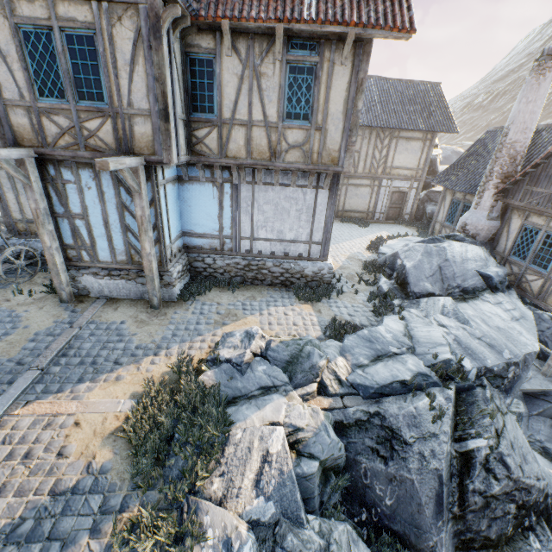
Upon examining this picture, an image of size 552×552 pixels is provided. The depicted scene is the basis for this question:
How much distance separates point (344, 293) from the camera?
31.8ft

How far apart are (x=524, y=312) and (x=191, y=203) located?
11.6m

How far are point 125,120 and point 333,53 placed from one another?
202 inches

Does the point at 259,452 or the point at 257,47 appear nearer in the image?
the point at 259,452

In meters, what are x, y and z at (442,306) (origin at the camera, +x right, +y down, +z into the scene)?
(5.15, 0.95, 8.52)

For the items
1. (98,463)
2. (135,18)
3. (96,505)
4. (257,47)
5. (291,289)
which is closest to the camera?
(96,505)

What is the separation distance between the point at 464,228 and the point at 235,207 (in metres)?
10.2

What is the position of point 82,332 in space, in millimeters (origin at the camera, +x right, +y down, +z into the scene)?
(-4889, 1426, 6969)

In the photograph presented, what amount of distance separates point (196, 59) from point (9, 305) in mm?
8325

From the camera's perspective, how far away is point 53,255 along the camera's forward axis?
24.2 ft

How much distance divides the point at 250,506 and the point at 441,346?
5.50 metres

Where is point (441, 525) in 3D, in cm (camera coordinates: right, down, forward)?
(265, 400, 442)

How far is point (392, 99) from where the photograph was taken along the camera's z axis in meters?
17.4

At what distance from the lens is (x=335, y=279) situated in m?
10.7

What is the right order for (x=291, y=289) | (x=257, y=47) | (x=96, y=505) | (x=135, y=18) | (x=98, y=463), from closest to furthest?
1. (x=96, y=505)
2. (x=98, y=463)
3. (x=135, y=18)
4. (x=257, y=47)
5. (x=291, y=289)

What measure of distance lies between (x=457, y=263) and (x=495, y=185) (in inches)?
160

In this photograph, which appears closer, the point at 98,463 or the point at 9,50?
the point at 98,463

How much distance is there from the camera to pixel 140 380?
573cm

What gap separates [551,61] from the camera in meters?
9.47

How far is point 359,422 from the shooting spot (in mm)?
5305

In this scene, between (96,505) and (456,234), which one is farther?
(456,234)

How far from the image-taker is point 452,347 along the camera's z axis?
7062mm

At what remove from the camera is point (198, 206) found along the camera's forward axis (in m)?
8.85
